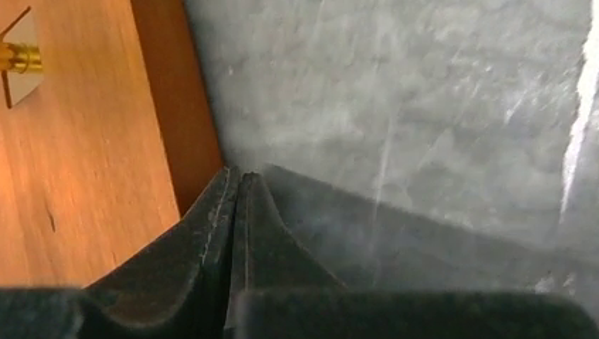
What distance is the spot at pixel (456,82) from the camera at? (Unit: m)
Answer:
0.121 meters
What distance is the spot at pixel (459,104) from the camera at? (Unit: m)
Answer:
0.121 meters
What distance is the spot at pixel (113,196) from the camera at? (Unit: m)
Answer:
0.160 meters
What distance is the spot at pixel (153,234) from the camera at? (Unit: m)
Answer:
0.150 meters
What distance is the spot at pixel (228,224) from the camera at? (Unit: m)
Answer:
0.111 meters
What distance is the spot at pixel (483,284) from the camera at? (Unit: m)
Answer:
0.121 meters
